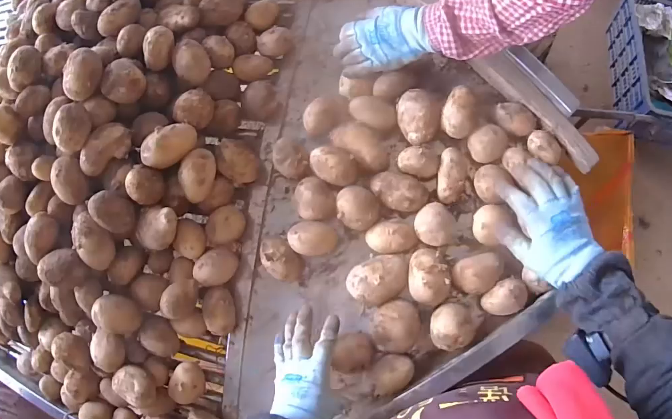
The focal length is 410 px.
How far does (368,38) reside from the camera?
20.02 inches

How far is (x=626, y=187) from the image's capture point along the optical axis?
0.556m

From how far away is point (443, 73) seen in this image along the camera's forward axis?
56.7 centimetres

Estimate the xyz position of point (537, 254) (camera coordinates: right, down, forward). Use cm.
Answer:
(21.6, 5.0, 40.2)

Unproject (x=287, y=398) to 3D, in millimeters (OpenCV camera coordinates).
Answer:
(-59, 216, 431)

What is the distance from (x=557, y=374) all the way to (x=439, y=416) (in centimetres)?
10.4

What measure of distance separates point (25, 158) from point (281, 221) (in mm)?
416

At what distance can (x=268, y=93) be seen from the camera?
22.03 inches

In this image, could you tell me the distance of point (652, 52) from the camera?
3.122 feet

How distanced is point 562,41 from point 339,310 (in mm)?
1175

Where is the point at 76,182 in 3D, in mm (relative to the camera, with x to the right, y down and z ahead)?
(-355, -34, 476)

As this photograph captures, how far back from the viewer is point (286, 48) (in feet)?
1.975

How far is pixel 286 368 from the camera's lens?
470 mm

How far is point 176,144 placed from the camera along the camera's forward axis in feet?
1.626

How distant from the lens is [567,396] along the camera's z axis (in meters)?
0.249
